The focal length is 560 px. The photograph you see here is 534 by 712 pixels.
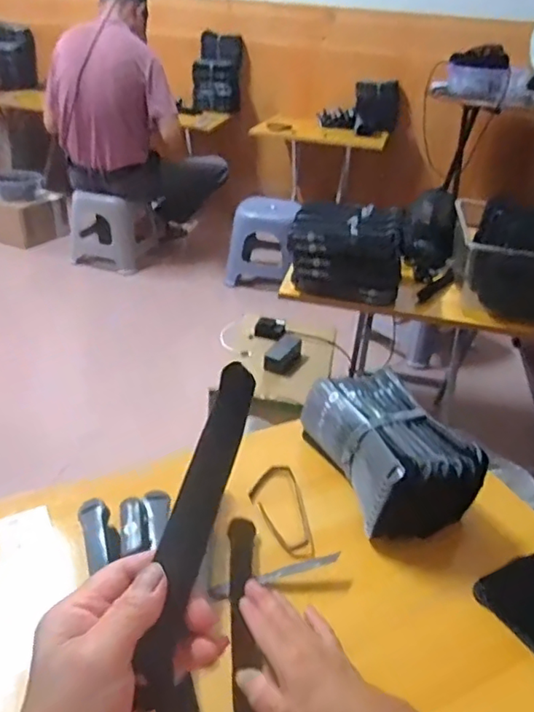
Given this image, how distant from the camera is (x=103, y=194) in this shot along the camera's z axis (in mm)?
2186

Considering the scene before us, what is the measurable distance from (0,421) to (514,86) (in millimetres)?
2250

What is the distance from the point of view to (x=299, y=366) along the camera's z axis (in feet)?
4.672

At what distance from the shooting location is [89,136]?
6.567 feet

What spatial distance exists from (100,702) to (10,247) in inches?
97.92

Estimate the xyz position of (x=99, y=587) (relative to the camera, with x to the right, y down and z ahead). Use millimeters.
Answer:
(-87, 120, 290)

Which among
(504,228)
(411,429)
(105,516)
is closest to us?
(105,516)

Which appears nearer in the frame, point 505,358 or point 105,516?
point 105,516

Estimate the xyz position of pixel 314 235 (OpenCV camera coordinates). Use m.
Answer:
(0.085, -0.215, 1.015)

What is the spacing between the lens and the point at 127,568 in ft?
0.993

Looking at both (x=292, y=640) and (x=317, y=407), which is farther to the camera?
(x=317, y=407)

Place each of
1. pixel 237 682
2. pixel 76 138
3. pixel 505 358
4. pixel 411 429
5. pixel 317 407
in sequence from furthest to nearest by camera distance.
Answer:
pixel 76 138
pixel 505 358
pixel 317 407
pixel 411 429
pixel 237 682

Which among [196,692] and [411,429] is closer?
[196,692]

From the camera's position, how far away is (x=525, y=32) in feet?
7.414

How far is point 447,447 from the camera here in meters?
0.592

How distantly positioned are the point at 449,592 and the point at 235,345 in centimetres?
102.8

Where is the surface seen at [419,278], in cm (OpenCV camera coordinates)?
(31.9, -16.1, 118.9)

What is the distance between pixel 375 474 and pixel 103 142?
5.960ft

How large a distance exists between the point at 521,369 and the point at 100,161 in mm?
1626

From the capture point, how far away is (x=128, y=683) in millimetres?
252

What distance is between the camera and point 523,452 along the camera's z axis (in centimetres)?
144.0

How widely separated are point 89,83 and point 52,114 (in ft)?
0.834

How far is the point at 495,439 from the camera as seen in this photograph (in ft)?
4.745
